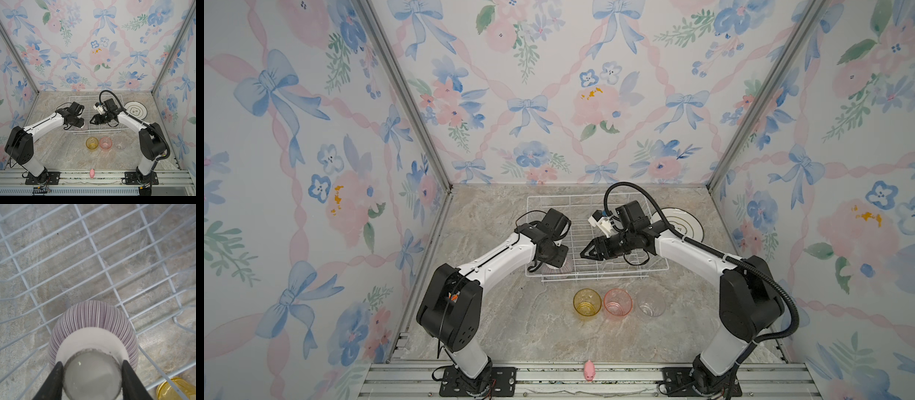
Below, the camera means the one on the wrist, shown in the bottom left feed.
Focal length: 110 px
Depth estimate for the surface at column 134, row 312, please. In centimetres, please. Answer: 19.1 cm
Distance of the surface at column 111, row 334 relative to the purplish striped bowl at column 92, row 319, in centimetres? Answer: 2.2 cm
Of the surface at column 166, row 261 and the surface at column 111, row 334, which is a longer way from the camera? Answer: the surface at column 166, row 261
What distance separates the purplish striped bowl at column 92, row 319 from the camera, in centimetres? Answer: 11.1 cm
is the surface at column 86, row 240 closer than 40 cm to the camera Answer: yes
